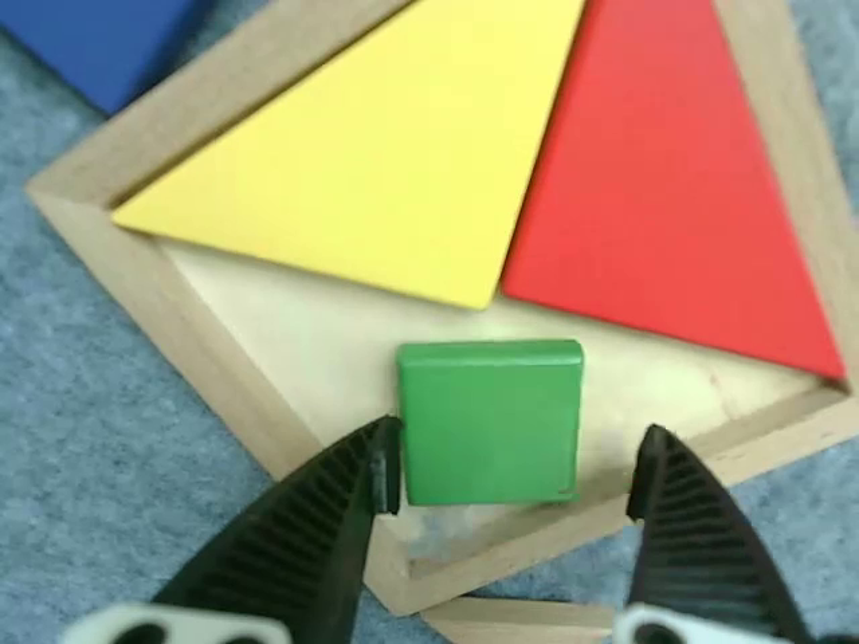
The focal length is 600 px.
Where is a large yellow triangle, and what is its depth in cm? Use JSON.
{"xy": [376, 148], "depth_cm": 9.9}
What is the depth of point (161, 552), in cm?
15.1
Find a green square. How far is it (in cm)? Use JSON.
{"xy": [490, 423], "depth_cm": 11.8}
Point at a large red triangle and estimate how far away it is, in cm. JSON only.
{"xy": [671, 201], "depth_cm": 10.2}
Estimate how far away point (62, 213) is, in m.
0.10
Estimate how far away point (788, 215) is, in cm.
10.4
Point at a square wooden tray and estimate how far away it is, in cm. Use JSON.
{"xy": [201, 362], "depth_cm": 11.8}
